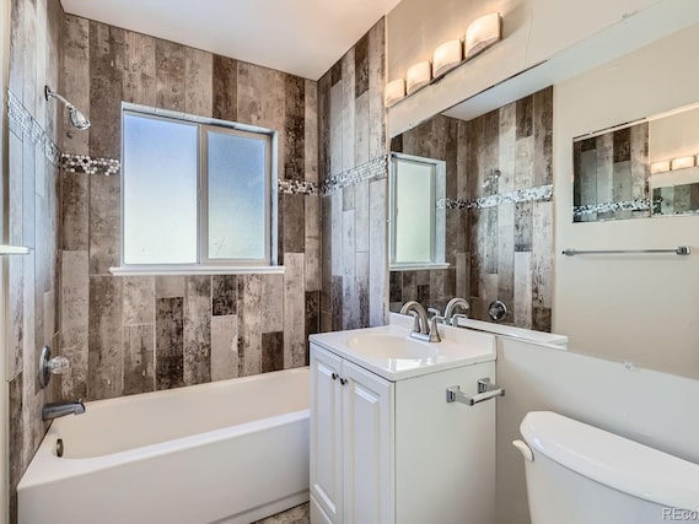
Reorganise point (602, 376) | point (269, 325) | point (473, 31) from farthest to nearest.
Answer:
point (269, 325) → point (473, 31) → point (602, 376)

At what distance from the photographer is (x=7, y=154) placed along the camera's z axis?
123cm

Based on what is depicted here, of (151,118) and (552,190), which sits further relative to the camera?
(151,118)

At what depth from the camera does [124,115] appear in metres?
2.25

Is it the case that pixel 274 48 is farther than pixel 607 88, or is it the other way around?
pixel 274 48

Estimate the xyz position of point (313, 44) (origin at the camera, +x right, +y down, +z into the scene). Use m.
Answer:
(-0.23, -1.42, 2.29)

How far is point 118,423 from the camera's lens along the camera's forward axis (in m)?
2.06

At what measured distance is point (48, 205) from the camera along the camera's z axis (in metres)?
1.76

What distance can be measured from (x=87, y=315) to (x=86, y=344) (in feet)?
0.54

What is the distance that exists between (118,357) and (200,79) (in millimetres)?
1867

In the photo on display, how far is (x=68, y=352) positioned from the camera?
2.02m

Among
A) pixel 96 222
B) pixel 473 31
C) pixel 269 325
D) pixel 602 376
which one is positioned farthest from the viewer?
pixel 269 325

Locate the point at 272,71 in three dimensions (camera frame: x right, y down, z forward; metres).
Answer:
(-0.57, -1.40, 2.58)

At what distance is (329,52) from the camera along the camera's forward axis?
7.80ft

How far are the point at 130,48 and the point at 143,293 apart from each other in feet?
4.96

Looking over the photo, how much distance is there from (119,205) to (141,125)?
1.90ft

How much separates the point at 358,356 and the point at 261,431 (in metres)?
0.76

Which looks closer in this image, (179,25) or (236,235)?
(179,25)

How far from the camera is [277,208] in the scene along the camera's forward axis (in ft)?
8.63

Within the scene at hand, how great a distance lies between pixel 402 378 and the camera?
3.90 ft

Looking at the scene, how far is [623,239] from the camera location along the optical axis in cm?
111

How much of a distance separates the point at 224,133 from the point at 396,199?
56.0 inches

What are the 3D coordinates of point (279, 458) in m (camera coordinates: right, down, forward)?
(-0.36, 1.00, 1.79)
